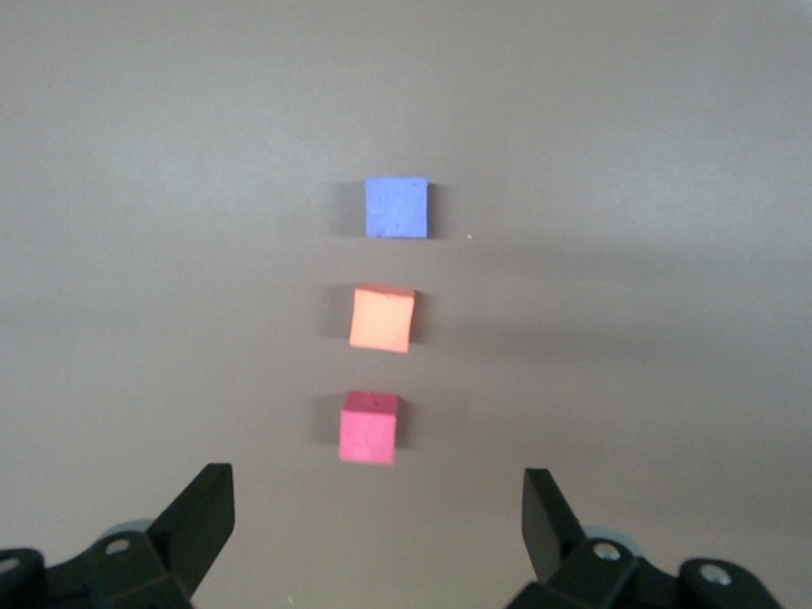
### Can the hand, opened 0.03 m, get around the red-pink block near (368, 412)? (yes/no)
no

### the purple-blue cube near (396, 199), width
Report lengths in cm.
I'd say 6.0 cm.

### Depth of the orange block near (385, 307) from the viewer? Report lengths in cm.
I'd estimate 51.2 cm.

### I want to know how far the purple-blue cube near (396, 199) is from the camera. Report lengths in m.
It's 0.492 m away.

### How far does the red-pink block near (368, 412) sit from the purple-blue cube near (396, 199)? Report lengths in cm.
Around 23.2 cm, point to point.

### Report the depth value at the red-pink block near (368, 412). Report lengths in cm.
Estimated at 54.3 cm.

